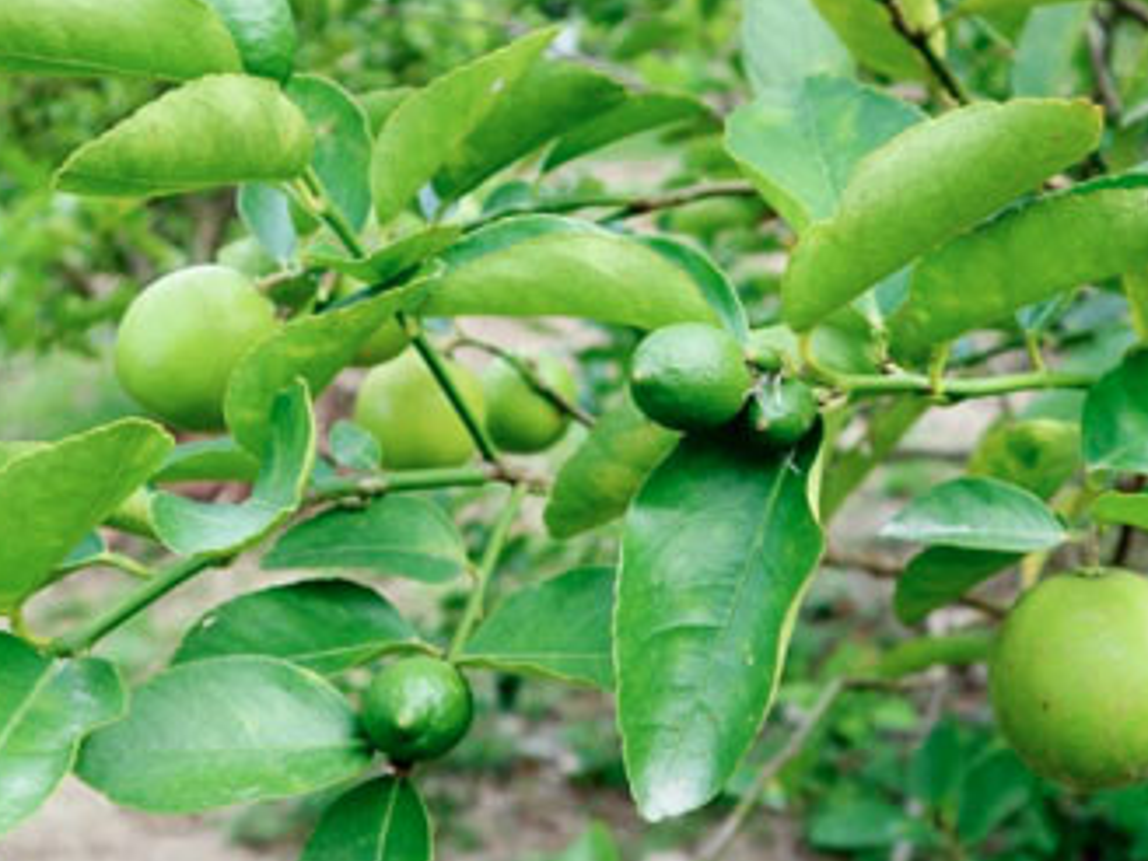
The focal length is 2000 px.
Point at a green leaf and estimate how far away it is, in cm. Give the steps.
Location: (708, 614)
Opposite edges: (663, 817), (743, 453)
Size in pixels = sqrt((743 - 663)^2 + (817 - 453)^2) = 373 px
Actual size: about 7.1 cm
Depth = focal length * actual size / size in pixels = 2000 * 7.1 / 373 = 38.1 cm
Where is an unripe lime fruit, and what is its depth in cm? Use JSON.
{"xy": [1100, 680], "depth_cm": 44.3}
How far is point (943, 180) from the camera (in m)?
0.37
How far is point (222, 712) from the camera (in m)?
0.41
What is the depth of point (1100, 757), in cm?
44.5
